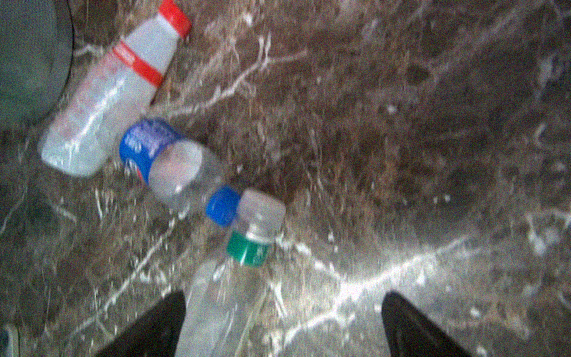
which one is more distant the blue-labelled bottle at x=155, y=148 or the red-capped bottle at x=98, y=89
red-capped bottle
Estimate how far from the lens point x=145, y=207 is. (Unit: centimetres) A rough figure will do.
25
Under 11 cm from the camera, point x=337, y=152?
no
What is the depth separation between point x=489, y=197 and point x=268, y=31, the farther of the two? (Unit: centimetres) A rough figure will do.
5
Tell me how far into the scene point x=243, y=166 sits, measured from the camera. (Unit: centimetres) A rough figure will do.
21
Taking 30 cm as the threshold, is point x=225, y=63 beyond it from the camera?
no
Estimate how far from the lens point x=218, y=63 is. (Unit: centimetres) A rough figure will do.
22
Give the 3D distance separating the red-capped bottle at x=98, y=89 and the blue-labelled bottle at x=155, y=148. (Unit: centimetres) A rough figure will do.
10
